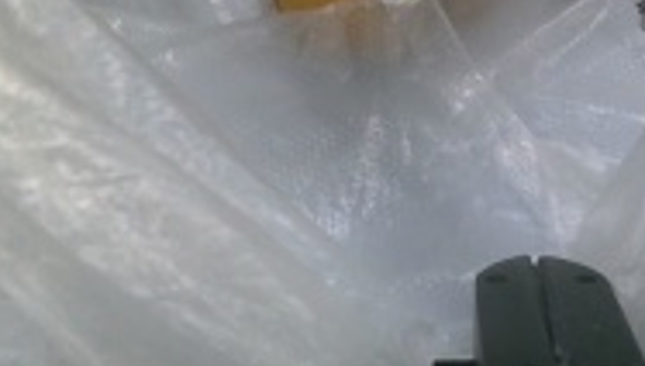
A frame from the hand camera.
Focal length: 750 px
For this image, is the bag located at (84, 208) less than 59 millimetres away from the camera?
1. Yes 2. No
2.
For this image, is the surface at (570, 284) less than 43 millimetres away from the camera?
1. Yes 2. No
2.
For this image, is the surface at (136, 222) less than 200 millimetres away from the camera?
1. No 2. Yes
2.
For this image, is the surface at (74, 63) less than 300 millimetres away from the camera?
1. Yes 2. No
1.
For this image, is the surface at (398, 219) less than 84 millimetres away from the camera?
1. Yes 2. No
2.
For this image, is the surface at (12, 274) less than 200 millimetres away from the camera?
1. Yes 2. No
1.
